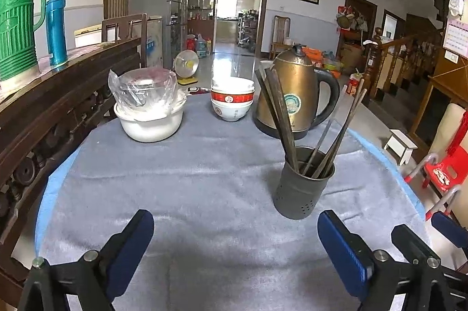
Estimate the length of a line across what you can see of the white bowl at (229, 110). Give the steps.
True size ~ 9.1 cm
Edge pixels: (214, 110), (248, 111)
Size in the image = sqrt((248 - 214)**2 + (111 - 110)**2) = 34 px
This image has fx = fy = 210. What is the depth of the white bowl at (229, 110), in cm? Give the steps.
Depth = focal length * true size / size in the image = 210 * 9.1 / 34 = 56.2 cm
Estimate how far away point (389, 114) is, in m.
2.190
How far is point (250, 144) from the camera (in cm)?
50.1
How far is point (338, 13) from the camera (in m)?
3.552
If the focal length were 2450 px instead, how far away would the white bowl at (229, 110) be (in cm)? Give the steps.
Depth = focal length * true size / size in the image = 2450 * 9.1 / 34 = 655.7 cm
